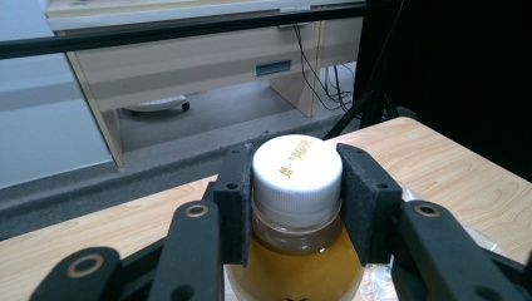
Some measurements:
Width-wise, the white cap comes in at 3 centimetres.
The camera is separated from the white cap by 9 centimetres.
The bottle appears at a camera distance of 8 centimetres.
